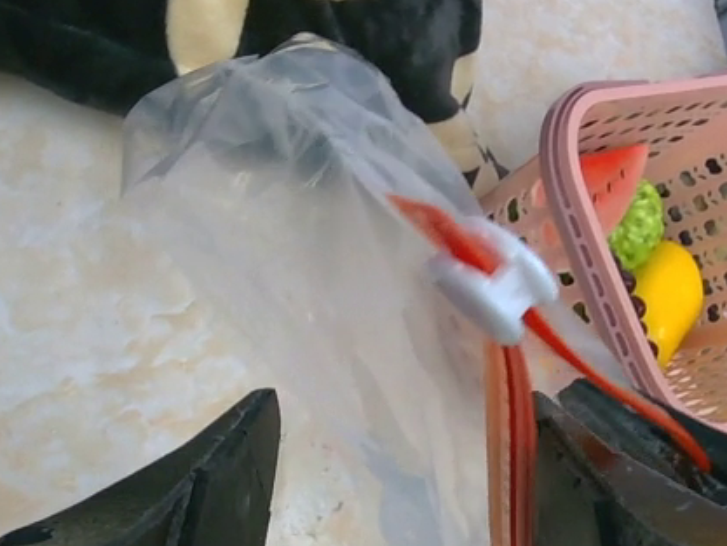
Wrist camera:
| the bumpy green fruit L/R of the jaws | Right. |
| sideways offset of the red watermelon slice from fingertips | 0.143 m right. |
| approach-axis distance from fingertips to the red watermelon slice | 0.288 m. |
| the bumpy green fruit offset from the jaw tips along pointing direction | 0.296 m. |
